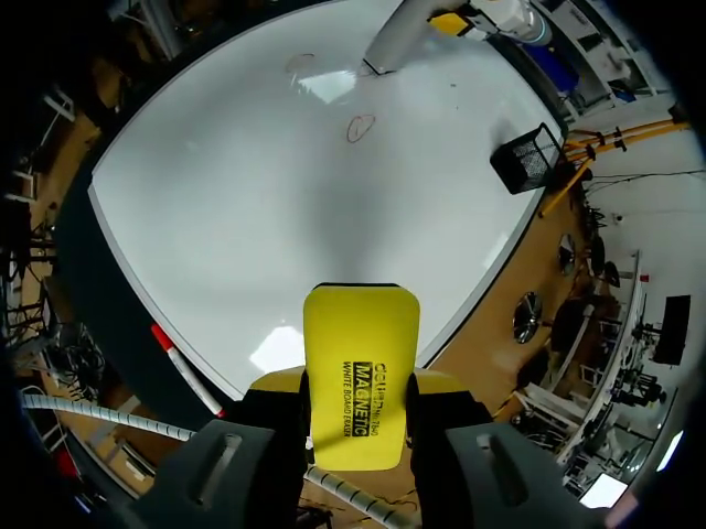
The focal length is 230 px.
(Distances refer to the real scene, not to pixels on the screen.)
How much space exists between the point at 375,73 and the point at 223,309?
378mm

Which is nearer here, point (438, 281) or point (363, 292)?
point (363, 292)

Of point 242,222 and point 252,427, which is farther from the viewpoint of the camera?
point 242,222

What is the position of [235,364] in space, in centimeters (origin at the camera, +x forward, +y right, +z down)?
(22.9, -14.4, 11.1)

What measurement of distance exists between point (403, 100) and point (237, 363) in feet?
1.33

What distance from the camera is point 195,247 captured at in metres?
0.22

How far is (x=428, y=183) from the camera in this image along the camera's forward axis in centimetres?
27.2

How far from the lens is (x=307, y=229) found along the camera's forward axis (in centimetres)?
24.3

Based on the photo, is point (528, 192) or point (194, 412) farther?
point (528, 192)

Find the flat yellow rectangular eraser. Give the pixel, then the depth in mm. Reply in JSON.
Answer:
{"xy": [362, 375], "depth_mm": 85}

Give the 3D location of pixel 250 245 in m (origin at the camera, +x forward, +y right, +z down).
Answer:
(0.231, -0.116, -0.026)

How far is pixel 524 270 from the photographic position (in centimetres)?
130.8

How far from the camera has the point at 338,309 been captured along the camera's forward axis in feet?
0.28

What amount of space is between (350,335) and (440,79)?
0.41 m

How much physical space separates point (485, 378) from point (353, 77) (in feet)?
5.49

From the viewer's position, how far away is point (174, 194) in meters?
0.21

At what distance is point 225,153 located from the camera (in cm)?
21.8

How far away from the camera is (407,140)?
0.867 ft
